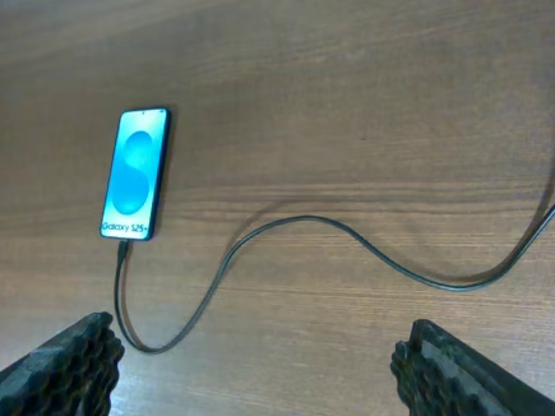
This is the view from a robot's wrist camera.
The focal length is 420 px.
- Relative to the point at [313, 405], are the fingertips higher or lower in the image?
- higher
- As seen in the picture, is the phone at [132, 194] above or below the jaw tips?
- above
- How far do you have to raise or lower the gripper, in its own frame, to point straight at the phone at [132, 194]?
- down 141 mm
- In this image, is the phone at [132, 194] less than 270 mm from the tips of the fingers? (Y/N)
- N
